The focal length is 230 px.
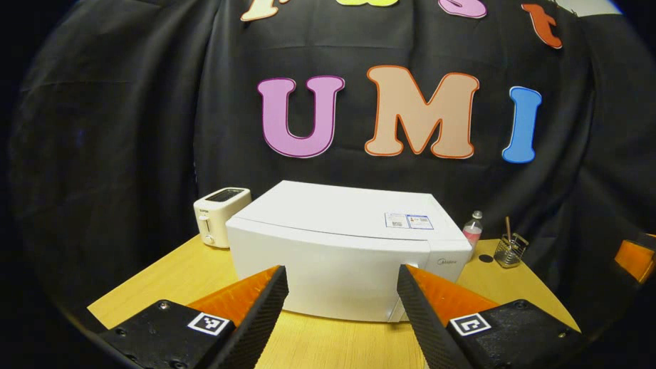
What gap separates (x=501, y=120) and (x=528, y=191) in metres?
0.298

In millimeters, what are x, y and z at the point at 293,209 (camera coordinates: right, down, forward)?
(-62, 51, 408)

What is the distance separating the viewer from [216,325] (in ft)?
0.226

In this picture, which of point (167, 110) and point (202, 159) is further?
point (202, 159)

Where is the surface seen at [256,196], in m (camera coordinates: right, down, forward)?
(-0.264, 0.054, 0.804)

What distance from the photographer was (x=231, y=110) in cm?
74.3

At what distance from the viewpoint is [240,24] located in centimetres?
66.2

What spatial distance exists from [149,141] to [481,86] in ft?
3.638

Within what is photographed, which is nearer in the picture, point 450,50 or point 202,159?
point 450,50

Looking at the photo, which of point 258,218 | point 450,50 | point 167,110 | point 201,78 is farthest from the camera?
point 201,78

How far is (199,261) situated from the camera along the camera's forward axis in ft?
1.800

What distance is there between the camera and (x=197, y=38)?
2.074 feet

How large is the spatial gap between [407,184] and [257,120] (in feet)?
1.808

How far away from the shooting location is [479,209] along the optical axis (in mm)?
621

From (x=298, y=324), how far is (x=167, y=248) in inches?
26.17

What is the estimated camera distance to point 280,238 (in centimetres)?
32.2

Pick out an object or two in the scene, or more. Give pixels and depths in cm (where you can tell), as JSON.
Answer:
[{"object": "white microwave oven", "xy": [342, 243], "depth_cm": 31.0}, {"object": "cream toaster", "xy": [221, 215], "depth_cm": 60.1}, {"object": "wooden table", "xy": [328, 357]}]

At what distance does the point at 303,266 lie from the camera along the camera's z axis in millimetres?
332
